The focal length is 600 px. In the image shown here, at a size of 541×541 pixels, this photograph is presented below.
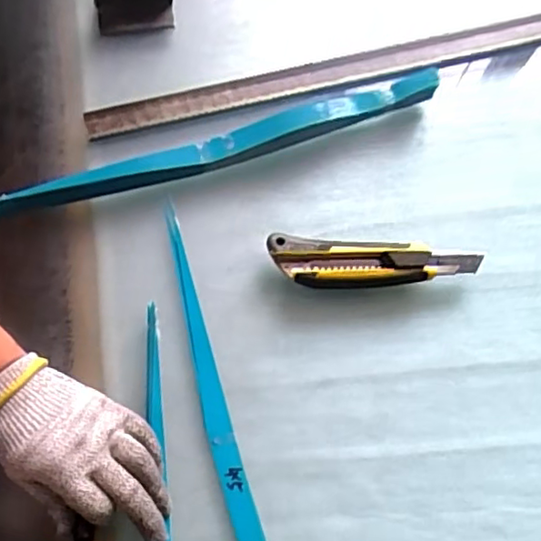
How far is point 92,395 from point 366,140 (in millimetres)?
313

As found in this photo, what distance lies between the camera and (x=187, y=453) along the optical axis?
442mm

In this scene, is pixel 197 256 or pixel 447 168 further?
pixel 447 168

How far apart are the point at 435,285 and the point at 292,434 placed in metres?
0.169

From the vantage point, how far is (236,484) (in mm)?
429

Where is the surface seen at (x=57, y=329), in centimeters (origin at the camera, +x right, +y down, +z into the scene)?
(-17.1, 4.8, 46.2)

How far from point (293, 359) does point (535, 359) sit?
0.191m

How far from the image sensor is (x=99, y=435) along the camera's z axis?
382 millimetres

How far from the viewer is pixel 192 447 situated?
1.457 ft

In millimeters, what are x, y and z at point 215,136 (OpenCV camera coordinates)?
(-50, -101, 526)

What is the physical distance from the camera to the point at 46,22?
569mm

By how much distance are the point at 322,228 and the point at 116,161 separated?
17.4 cm

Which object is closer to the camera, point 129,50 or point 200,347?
point 200,347

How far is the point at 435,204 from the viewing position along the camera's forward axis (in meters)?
0.553

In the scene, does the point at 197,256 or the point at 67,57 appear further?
the point at 67,57

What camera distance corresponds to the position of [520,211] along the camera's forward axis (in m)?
0.564

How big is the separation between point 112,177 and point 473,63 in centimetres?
31.5

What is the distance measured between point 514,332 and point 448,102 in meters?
0.199

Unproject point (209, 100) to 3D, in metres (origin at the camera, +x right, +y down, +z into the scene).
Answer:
(-0.057, -0.134, 0.549)

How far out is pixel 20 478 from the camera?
37.5 centimetres

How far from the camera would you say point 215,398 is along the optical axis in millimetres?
453
